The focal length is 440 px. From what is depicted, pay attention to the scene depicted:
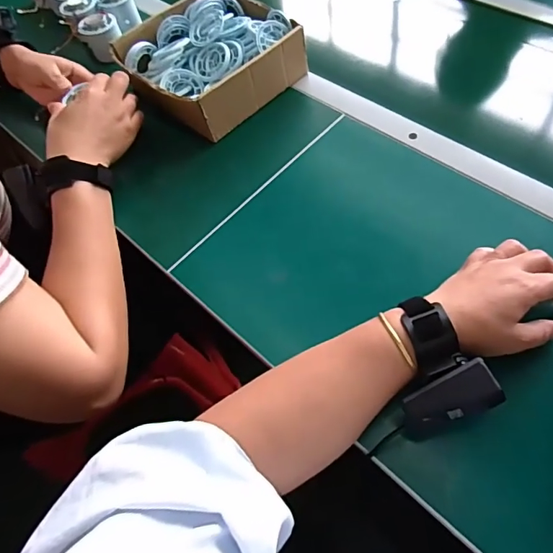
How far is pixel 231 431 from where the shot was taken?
33.9cm

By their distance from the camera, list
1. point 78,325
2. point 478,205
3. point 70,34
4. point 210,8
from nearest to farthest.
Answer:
1. point 78,325
2. point 478,205
3. point 210,8
4. point 70,34

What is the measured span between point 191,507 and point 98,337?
0.213m

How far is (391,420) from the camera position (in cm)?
37.1

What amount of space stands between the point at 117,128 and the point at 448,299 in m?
0.412

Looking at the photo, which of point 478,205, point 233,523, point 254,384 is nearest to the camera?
point 233,523

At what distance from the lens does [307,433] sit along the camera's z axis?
13.42 inches

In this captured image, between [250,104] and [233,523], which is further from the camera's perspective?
[250,104]

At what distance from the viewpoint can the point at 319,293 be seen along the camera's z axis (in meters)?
0.619

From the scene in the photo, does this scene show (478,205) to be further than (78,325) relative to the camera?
Yes

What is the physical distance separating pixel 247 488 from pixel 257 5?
1.989 feet

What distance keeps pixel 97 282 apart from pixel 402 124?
15.57 inches

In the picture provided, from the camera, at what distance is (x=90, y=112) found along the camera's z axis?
0.495m

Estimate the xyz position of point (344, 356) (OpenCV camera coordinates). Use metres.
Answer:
(0.055, 0.060, 0.355)

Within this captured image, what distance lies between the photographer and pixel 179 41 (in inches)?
23.86

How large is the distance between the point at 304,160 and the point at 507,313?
1.051 feet

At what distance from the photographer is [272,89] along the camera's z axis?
0.578 m

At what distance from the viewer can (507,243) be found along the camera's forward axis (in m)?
0.395

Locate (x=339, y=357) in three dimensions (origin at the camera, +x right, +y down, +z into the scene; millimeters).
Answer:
(51, 61, 357)

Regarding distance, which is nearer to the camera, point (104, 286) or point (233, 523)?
point (233, 523)

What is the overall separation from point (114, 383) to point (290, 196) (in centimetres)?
29.0

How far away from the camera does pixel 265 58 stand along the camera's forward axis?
0.532 meters

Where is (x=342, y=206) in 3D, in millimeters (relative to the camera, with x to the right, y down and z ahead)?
(91, -97, 590)
